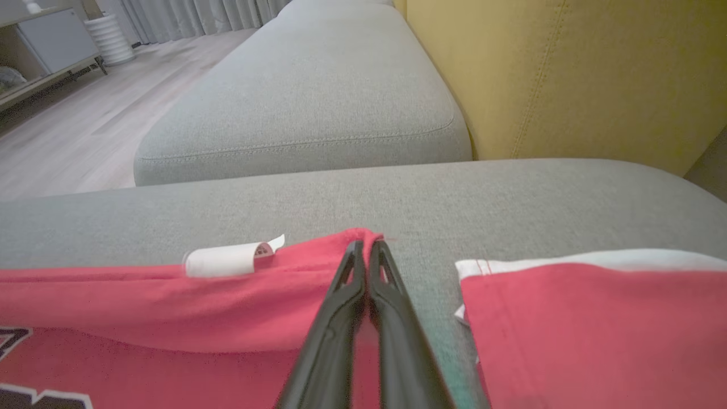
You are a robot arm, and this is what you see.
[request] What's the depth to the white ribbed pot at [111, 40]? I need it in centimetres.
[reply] 228.7 cm
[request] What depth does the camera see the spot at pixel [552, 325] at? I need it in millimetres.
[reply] 115 mm
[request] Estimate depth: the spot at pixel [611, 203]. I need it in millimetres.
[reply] 221 mm
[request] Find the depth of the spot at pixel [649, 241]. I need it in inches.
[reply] 7.3 in
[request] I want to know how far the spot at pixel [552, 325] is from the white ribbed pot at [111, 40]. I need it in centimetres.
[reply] 354.6 cm
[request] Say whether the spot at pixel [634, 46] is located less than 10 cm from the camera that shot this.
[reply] no
